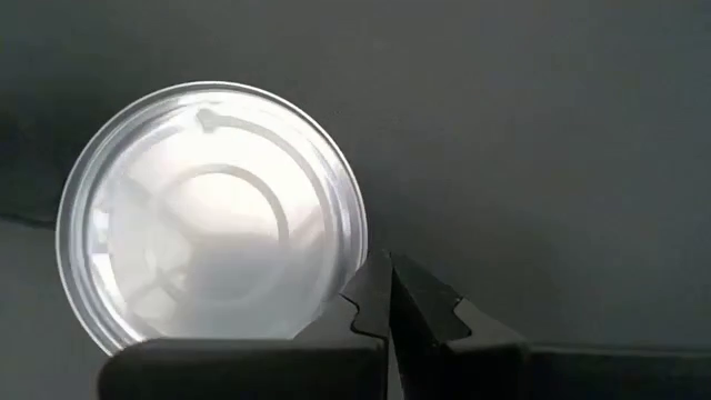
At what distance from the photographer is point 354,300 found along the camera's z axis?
2.87 inches

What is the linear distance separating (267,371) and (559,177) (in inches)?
4.77

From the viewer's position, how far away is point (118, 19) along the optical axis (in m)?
0.147

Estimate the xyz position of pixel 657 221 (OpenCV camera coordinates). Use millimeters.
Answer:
(100, 7, 118)

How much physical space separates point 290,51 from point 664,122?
13.2cm

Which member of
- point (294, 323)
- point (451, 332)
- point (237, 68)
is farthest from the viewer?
point (237, 68)

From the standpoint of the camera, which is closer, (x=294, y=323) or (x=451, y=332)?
(x=451, y=332)

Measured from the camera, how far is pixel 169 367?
0.034m

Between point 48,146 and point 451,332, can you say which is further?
point 48,146

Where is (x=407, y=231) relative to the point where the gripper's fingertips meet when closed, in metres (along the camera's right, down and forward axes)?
(0.008, -0.008, 0.021)

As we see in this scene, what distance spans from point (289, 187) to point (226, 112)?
0.030 m

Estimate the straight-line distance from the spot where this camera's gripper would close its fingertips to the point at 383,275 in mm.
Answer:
22

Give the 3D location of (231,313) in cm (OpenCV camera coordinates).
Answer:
(-3.7, 3.3, 10.7)

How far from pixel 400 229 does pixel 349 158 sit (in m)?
0.032

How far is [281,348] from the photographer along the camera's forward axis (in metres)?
0.036

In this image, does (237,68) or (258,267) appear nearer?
(258,267)

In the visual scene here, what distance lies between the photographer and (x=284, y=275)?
10.8 cm

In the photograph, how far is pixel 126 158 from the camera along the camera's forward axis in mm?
110

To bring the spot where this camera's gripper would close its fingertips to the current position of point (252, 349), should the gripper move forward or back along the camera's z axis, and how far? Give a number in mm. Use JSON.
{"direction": "back", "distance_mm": 74}

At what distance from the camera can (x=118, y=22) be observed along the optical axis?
14.7 cm

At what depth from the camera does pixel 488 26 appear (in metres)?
0.127

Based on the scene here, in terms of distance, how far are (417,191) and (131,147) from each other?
0.094m

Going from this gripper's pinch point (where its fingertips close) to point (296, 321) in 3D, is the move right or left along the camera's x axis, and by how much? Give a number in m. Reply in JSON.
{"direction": "left", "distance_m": 0.028}

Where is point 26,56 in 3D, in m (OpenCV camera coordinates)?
(-0.141, -0.062, 0.153)

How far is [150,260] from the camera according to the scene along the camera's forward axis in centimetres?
10.9

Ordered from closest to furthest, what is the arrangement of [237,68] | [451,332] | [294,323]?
[451,332] → [294,323] → [237,68]

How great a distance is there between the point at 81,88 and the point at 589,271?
0.683 feet
